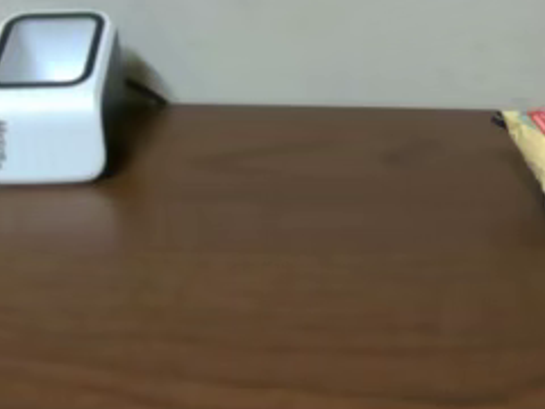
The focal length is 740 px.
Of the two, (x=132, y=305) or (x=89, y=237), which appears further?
(x=89, y=237)

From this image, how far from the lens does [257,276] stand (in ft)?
1.374

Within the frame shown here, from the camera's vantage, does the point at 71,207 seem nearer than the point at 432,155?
Yes

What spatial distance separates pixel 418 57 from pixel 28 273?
1.087ft

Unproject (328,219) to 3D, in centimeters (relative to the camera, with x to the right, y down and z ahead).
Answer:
(3.7, 0.9, 46.7)

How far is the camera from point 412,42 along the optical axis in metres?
0.574

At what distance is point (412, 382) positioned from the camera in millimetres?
338

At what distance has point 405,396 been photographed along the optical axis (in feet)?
1.087

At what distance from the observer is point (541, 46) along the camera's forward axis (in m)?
0.559

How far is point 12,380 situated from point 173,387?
7.7cm

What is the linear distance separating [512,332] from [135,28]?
1.292 ft

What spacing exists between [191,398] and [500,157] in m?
0.299

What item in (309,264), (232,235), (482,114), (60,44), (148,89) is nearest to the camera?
(309,264)

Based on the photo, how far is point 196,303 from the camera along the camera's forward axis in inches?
15.83

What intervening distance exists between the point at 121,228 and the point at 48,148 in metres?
0.078

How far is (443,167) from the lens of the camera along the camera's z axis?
0.518 meters

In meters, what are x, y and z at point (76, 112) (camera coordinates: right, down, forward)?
(-0.123, -0.058, 0.487)

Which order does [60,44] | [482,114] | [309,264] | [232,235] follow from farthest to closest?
[482,114], [60,44], [232,235], [309,264]

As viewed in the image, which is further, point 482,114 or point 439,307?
point 482,114

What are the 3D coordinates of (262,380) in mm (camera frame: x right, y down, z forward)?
(-4, 83, 348)

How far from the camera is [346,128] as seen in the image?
0.579 meters

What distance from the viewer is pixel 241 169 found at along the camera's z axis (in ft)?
1.745

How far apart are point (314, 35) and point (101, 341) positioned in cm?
31.2
